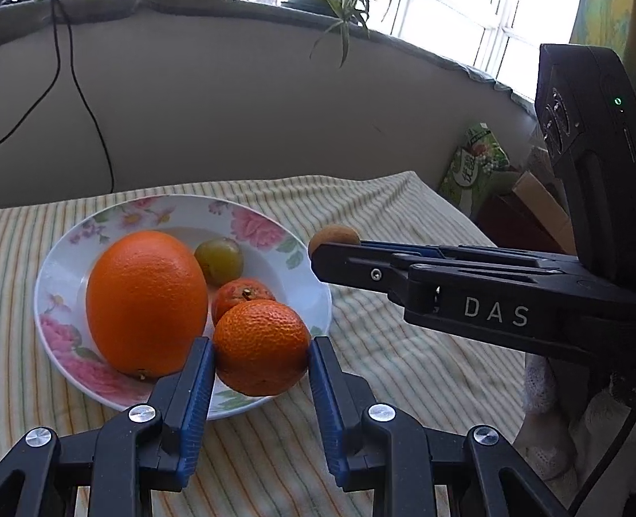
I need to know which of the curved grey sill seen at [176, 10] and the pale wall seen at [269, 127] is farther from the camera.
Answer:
pale wall
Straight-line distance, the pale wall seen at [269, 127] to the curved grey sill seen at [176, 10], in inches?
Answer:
9.4
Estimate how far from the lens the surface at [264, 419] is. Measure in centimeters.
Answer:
17.1
